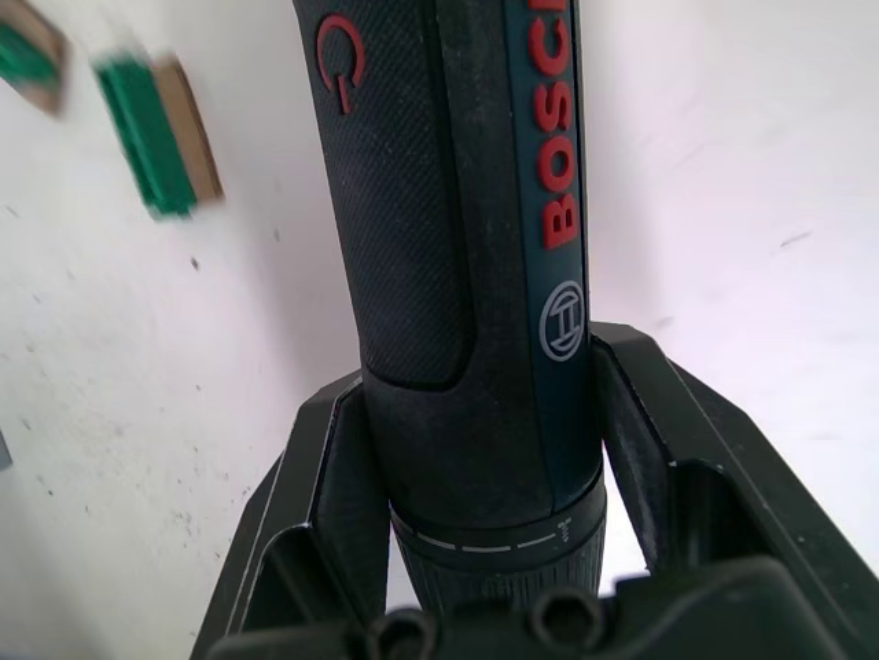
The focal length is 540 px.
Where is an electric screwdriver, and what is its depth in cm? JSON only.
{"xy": [449, 99], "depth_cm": 6.0}
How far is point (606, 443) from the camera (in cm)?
8.4
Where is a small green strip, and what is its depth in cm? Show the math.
Location: (129, 90)
Endpoints: (118, 59), (175, 215)
Size in pixels = √((175 − 118)² + (215 − 59)²) = 166 px
True size ≈ 4.3 cm
Distance from the camera = focal length × true size / size in pixels = 540 × 4.3 / 166 = 14.0 cm
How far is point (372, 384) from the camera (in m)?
0.080
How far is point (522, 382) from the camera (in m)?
0.072
